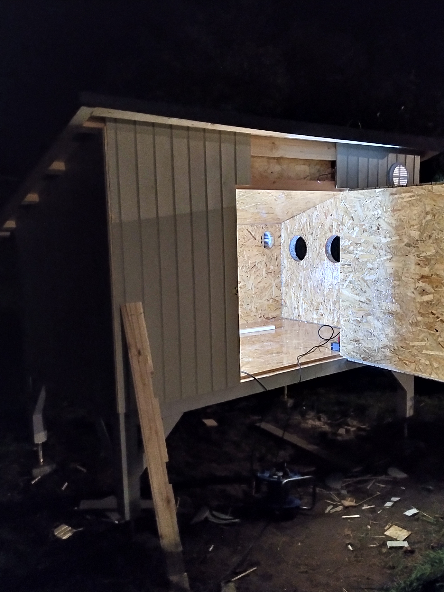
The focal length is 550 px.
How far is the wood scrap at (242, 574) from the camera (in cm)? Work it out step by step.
Endpoints: (230, 581), (257, 567)
Real span ≈ 13.9 cm
Span in the image = √((257 − 230)² + (581 − 567)²) = 30 px
Distance from the camera = focal length × real span ÷ span in the image = 550 × 13.9 ÷ 30 = 254.8 cm
